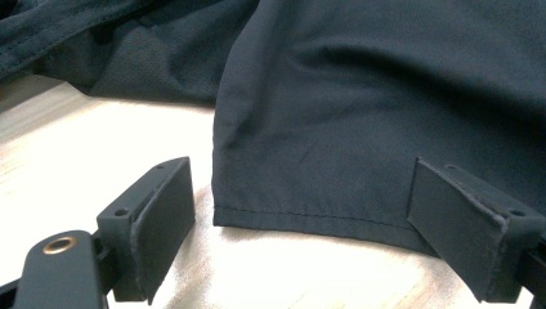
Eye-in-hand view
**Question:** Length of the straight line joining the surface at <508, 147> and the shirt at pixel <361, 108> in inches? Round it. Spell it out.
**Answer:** two inches

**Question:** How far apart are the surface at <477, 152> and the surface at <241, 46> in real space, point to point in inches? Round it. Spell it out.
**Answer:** four inches

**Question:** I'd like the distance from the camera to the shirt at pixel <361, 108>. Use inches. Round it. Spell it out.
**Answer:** four inches

